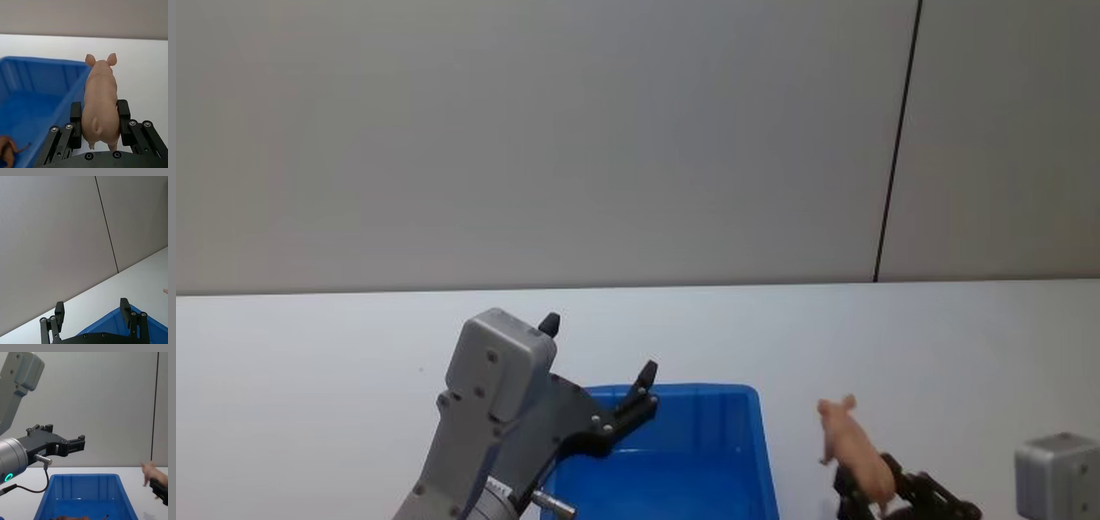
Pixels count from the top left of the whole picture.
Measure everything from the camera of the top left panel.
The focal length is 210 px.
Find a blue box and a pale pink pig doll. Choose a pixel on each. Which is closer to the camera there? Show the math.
Blue box: pixel (52, 73), depth ≈ 35.1 cm
Pale pink pig doll: pixel (100, 99), depth ≈ 16.2 cm
Comparison: 16.2 < 35.1
Closer to the camera: pale pink pig doll
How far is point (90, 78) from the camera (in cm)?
18.3
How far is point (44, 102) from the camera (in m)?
0.359
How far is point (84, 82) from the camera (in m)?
0.289
